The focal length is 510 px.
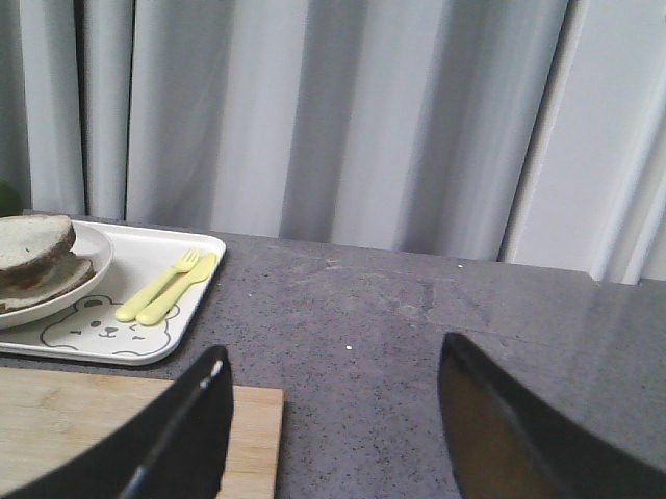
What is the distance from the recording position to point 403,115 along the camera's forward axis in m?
0.687

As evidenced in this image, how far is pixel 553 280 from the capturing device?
2.350 feet

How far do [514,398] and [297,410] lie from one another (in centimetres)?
36.8

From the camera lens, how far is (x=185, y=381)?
0.309 ft

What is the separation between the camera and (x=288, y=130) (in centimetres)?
69.3

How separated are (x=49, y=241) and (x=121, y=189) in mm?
228

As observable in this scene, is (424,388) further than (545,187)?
No

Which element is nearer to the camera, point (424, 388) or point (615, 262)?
point (424, 388)

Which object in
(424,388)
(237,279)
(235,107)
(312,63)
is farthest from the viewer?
(235,107)

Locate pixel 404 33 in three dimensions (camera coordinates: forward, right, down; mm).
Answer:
(649, 94, -257)

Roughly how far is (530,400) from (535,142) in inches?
26.47

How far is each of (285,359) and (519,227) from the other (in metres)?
0.412

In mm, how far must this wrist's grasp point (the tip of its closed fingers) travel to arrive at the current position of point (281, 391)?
321

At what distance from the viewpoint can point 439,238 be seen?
30.27 inches

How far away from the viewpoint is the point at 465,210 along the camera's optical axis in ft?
2.440

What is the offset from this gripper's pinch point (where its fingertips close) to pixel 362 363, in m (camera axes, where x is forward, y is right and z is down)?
(0.380, 0.029, 0.090)

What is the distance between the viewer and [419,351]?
1.716 feet

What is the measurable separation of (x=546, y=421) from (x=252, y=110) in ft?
2.222

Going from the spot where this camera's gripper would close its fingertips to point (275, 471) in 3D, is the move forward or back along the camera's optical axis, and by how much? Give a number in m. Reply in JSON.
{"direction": "forward", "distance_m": 0.234}

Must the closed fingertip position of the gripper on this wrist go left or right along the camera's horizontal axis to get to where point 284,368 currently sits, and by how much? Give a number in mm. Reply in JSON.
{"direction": "left", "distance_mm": 45}

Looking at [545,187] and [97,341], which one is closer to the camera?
[97,341]

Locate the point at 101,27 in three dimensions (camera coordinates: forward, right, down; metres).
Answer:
(0.633, -0.280, -0.258)

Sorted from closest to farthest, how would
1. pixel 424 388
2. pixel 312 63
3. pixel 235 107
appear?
pixel 424 388 < pixel 312 63 < pixel 235 107

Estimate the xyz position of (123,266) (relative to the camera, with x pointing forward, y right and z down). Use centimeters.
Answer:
(60.6, -24.3, 3.4)

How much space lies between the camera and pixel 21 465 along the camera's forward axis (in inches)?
12.98

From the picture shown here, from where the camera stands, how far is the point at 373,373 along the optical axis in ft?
1.584
